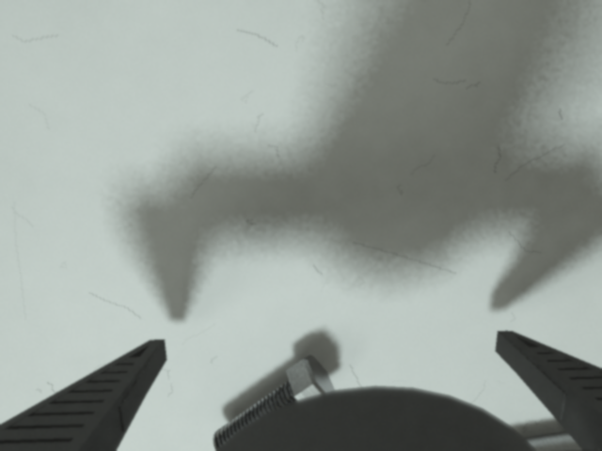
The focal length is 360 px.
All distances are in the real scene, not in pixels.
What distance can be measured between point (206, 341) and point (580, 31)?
5.83 inches

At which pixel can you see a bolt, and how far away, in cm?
[299,387], 11.2 cm

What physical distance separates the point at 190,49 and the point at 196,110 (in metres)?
0.016

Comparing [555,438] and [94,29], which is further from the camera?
[555,438]

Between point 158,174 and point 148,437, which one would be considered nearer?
point 158,174

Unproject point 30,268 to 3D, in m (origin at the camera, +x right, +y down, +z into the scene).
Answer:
(-0.086, 0.014, 0.116)

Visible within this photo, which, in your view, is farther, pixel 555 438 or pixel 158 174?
pixel 555 438

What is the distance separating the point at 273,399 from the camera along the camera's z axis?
0.119 m

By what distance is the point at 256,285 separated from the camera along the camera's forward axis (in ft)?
0.391

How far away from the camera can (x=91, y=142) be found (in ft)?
0.353

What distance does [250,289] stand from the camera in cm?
12.0

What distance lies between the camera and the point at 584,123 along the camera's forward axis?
110 millimetres

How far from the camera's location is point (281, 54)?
10.3cm

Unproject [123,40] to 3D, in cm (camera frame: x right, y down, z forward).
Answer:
(-4.9, -5.2, 10.1)

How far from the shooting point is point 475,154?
0.111 metres

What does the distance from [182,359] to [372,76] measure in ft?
0.361

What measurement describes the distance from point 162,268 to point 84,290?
0.027 m

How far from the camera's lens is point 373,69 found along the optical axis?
0.344 ft
